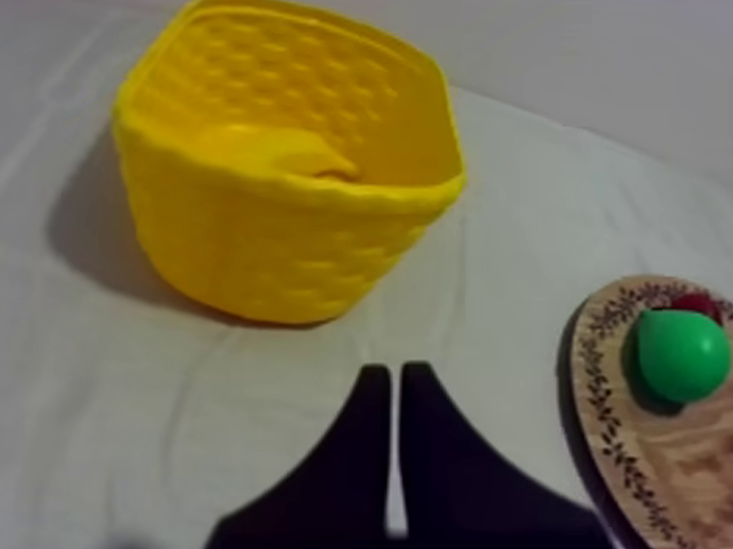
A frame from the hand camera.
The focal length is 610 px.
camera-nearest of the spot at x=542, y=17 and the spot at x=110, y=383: The spot at x=110, y=383.
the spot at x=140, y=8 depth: 62.3 centimeters.
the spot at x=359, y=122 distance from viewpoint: 48.0 centimeters.
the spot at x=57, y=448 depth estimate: 26.7 centimeters.
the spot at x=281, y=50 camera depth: 44.9 centimeters.
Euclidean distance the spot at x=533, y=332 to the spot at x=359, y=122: 21.5 centimeters.
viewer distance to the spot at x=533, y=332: 43.3 centimeters.
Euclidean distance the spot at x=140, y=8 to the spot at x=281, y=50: 29.6 centimeters.
